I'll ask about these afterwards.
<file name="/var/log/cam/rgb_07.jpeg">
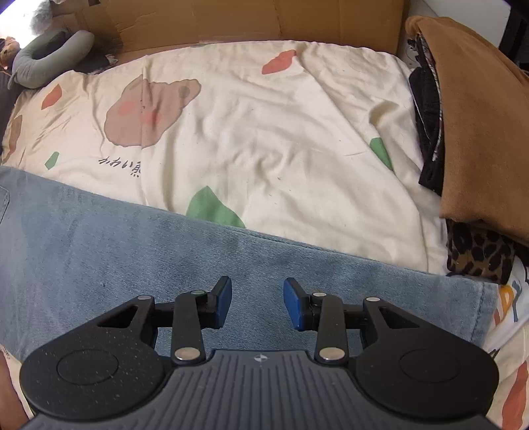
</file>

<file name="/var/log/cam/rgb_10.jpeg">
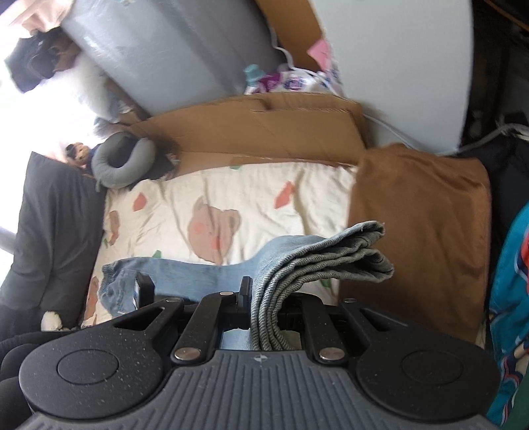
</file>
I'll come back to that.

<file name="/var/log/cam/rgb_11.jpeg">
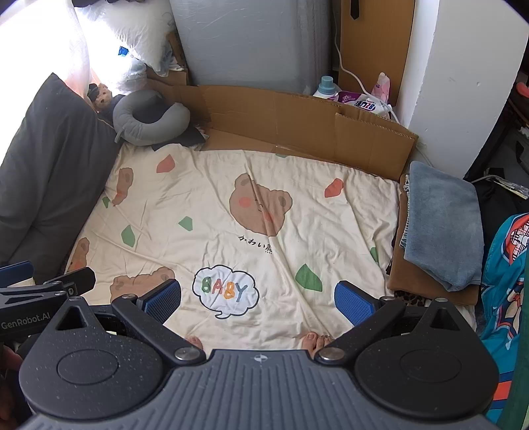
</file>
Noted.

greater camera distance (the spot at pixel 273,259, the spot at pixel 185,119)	The spot at pixel 185,119.
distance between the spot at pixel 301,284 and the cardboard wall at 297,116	48.6 cm.
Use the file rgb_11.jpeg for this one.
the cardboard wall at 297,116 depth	69.8 cm.
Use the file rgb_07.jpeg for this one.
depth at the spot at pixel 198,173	25.4 cm.
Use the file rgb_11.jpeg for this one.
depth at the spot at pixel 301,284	57.5 cm.
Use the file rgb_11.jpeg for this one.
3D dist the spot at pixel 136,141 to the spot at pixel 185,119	19.4 cm.
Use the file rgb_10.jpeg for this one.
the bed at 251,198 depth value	65.9 cm.
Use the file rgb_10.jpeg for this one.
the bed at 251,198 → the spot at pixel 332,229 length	24.5 cm.
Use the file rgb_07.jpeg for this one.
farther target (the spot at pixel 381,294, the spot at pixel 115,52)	The spot at pixel 115,52.
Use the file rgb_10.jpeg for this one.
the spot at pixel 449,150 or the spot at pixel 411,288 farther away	The spot at pixel 449,150.
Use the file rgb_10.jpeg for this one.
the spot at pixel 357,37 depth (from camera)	27.1 cm.
